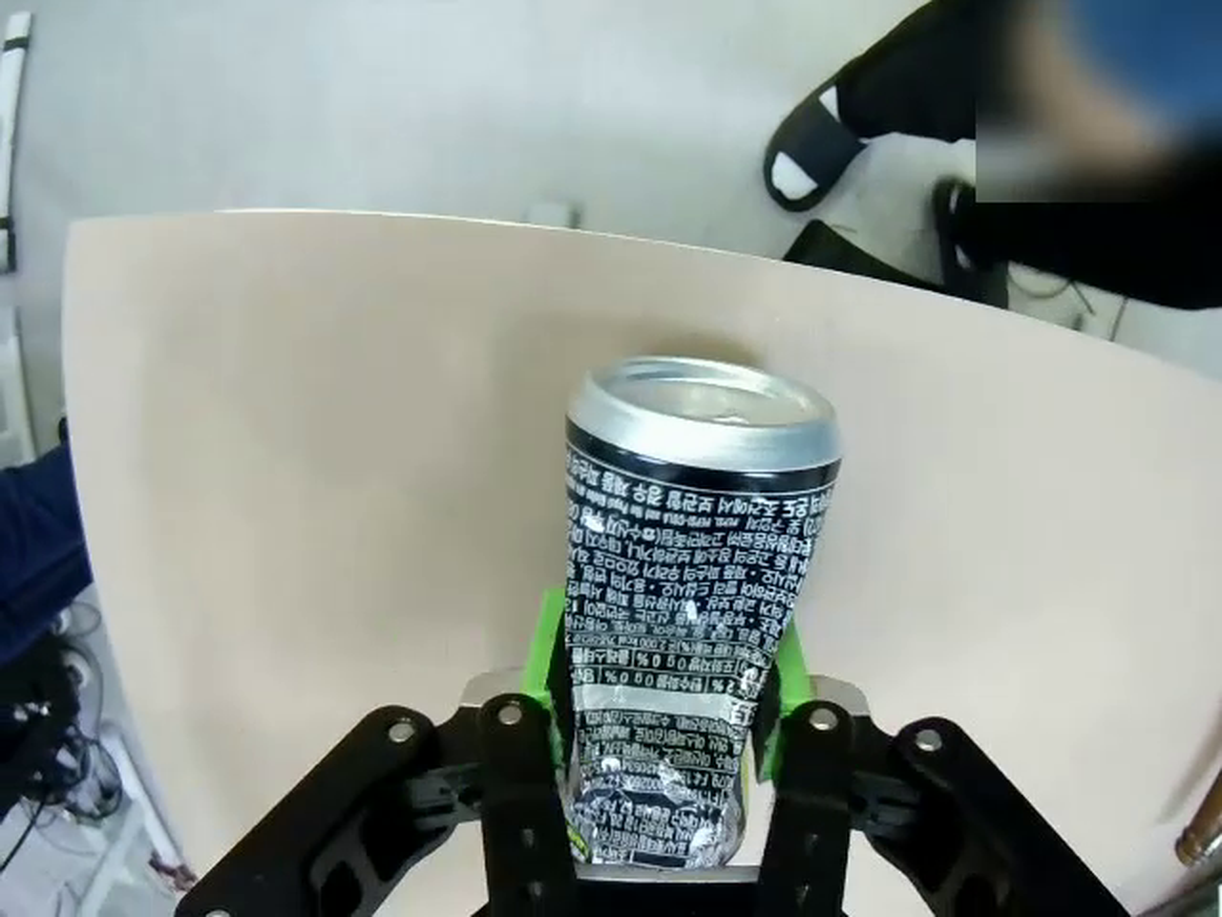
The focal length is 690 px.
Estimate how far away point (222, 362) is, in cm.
12.8
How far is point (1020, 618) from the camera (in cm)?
15.5
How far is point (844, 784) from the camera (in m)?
0.09
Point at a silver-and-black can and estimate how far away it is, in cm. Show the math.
Location: (697, 574)
Edge pixels: (565, 609), (791, 616)
Span in the image = √((791 − 565)² + (616 − 609)²) = 226 px
True span ≈ 3.9 cm
Depth = focal length × true span / span in the image = 690 × 3.9 / 226 = 11.9 cm
